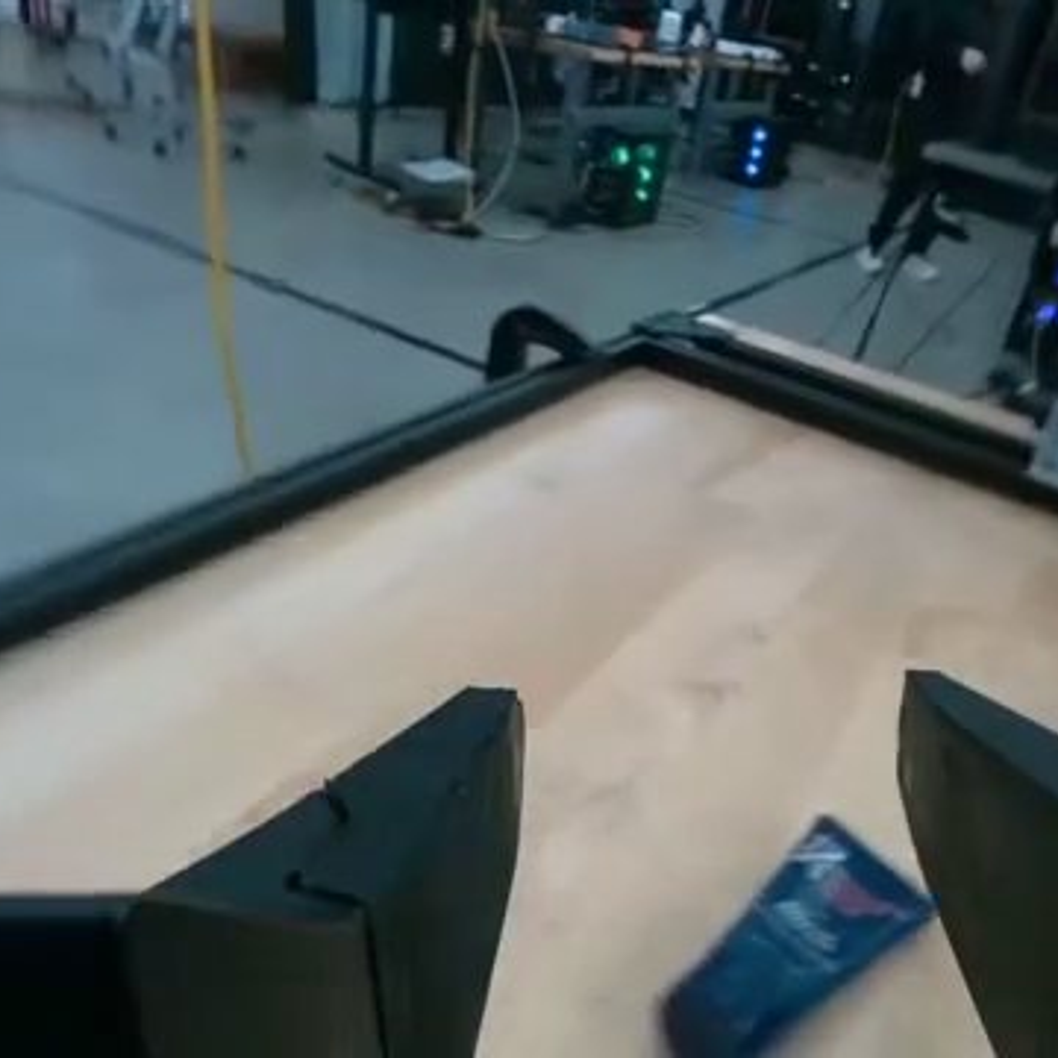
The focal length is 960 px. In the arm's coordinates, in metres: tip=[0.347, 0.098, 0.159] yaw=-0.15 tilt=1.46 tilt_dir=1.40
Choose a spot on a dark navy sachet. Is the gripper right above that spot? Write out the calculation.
Dark navy sachet: at (836, 909)
Where the gripper would land: below the picture
Error right in the picture ≈ 0.081 m
Error up in the picture ≈ 0.109 m
Picture right, in the arm's axes = (cos(yaw), sin(yaw)) = (cos(-0.15), sin(-0.15)) = (0.989, -0.149)
Picture up, in the arm's axes = (-sin(yaw), cos(yaw)) = (0.149, 0.989)
Move = error right × picture right + error up × picture up = 0.081 × (0.989, -0.149) + 0.109 × (0.149, 0.989) = (0.096, 0.096) m
New position = tip + move = (0.347, 0.098) + (0.096, 0.096) = (0.443, 0.194) m
Distance to move = √(0.096² + 0.096²) = 0.136 m
Lined up (within 0.02 m)? 0.136 ≥ 0.02, so no
